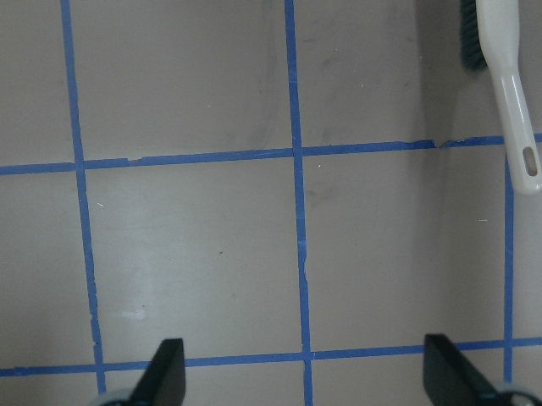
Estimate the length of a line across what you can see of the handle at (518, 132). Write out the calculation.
Physical size ≈ 12.1 cm
Endpoints: (506, 69), (530, 193)
Size in pixels = √((530 - 506)² + (193 - 69)²) = 126 px
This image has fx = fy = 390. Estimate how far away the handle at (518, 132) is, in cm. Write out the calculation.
Distance from the camera = focal length · physical size / size in pixels = 390 · 12.1 / 126 = 37.5 cm
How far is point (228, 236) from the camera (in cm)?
44.8
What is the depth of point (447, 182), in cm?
44.4
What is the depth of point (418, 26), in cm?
42.6
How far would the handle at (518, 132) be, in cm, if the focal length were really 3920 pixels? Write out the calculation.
Distance from the camera = focal length · physical size / size in pixels = 3920 · 12.1 / 126 = 376.4 cm
